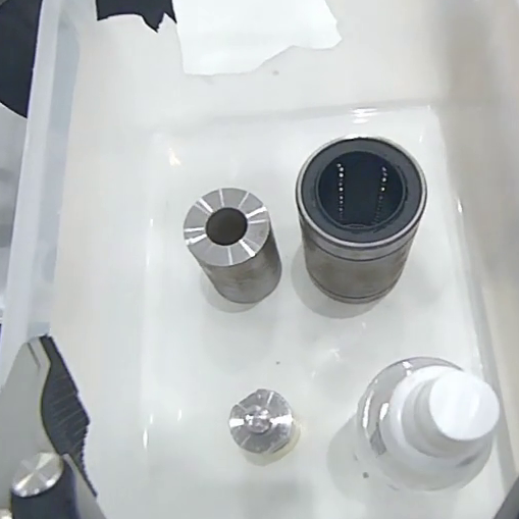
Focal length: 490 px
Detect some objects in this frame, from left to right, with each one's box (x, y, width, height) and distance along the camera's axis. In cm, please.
1. metal cylinder with hole: [184, 188, 97, 116], 21.9 cm
2. small metal part: [228, 388, 68, 71], 19.5 cm
3. metal cylinder with hole: [296, 138, 131, 165], 22.5 cm

